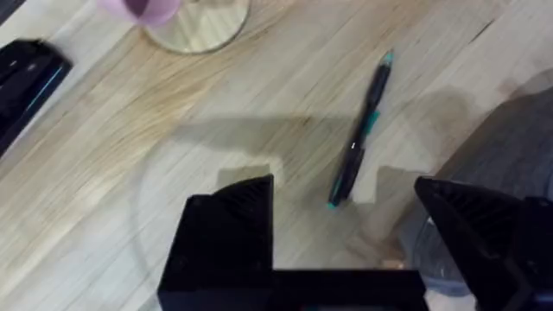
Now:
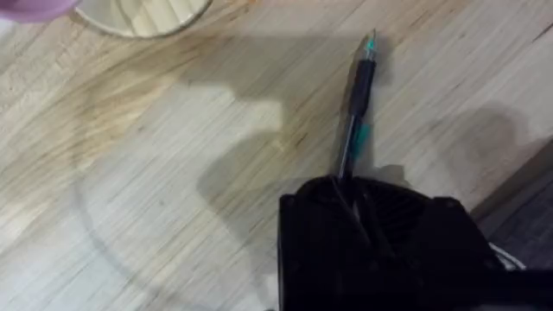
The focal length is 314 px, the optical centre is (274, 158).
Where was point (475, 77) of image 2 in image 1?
[431, 69]
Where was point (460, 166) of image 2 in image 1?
[430, 135]
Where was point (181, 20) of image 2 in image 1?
[222, 40]
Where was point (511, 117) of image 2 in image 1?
[463, 97]
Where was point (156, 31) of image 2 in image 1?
[205, 48]
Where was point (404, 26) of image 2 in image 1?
[376, 37]
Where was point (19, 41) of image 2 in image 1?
[111, 60]
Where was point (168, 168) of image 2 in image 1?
[210, 145]
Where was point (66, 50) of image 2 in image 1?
[143, 64]
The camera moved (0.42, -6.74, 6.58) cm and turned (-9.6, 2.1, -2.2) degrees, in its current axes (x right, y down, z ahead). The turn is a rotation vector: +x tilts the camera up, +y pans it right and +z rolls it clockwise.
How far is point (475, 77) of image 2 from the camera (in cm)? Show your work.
Same point in image 1: (431, 69)
Lens distortion: small
Without the rotation = (431, 69) rotated by (9.6, -2.1, 2.2) degrees = (431, 17)
Parallax in y = 17 - 77 = -60 px
Pixels from centre = 17 - 158 = -141 px
Depth = (focal length * move down - pixels from centre * move ahead) / parallax = (314 * (-6.74) - (-141) * 6.58) / (-60) = (-2116.36 - (-927.78)) / (-60) = -1188.58 / (-60) = 19.8 cm
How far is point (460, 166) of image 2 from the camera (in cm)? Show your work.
Same point in image 1: (430, 135)
Lens distortion: small
Without the rotation = (430, 135) rotated by (9.6, -2.1, 2.2) degrees = (421, 88)
Parallax in y = 88 - 166 = -78 px
Pixels from centre = 88 - 158 = -70 px
Depth = (focal length * move down - pixels from centre * move ahead) / parallax = (314 * (-6.74) - (-70) * 6.58) / (-78) = (-2116.36 - (-460.6)) / (-78) = -1655.76 / (-78) = 21.2 cm
